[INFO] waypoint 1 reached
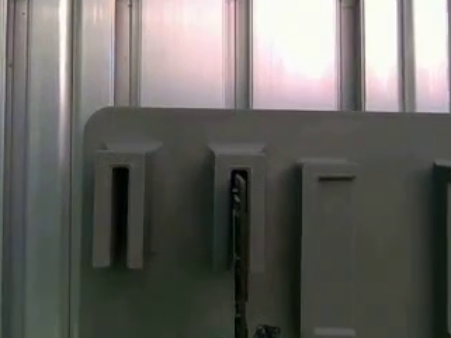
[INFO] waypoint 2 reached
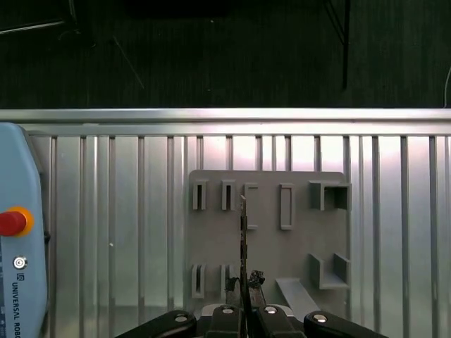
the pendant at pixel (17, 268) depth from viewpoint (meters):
0.333
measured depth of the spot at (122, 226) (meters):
0.371
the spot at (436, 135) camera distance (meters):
0.375
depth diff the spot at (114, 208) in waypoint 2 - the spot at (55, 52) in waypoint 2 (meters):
-0.817
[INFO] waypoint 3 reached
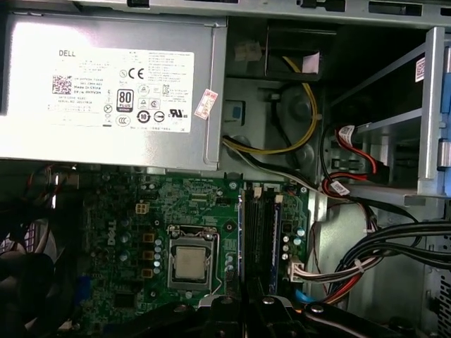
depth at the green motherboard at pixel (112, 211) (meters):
0.288
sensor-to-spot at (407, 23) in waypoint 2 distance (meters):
1.196
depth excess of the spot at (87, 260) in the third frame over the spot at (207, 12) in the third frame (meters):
0.147
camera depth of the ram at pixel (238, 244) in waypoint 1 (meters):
0.167
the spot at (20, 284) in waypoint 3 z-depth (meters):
0.176
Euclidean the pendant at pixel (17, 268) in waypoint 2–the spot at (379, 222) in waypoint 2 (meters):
0.461
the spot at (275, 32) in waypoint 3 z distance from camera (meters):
0.145
